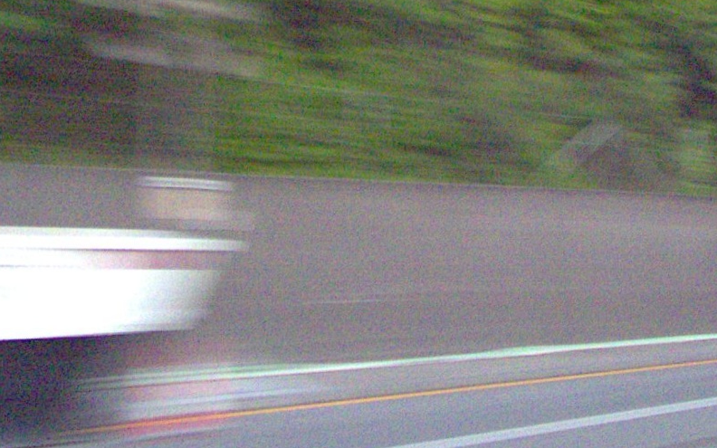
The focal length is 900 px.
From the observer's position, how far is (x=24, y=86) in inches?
506

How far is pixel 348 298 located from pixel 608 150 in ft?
32.8

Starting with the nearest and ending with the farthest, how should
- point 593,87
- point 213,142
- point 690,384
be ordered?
point 690,384 < point 213,142 < point 593,87

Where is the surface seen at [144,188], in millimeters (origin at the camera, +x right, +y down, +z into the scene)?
(-2171, -346, 9956)

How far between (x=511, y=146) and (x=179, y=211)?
6606mm

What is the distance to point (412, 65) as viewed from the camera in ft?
48.8

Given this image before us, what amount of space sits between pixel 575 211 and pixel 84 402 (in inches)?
292

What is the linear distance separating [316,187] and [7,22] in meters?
3.79

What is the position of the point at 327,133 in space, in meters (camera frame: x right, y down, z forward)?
(-0.41, -1.27, 13.45)

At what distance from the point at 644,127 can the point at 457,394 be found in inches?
494

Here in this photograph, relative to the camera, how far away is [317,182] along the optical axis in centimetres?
1091

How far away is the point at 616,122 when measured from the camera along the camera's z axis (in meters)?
16.3

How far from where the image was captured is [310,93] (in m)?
14.6

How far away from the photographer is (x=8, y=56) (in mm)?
11565

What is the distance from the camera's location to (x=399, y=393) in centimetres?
947

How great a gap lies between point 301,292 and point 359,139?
347 centimetres

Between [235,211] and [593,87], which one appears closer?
[235,211]

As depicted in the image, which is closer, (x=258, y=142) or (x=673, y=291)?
(x=258, y=142)

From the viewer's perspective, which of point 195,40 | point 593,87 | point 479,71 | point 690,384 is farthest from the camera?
point 593,87

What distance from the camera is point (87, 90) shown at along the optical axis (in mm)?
12229

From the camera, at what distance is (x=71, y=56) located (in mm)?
11685

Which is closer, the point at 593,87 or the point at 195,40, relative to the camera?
the point at 195,40

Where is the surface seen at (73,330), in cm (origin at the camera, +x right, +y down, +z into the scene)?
(-208, 78, 721)
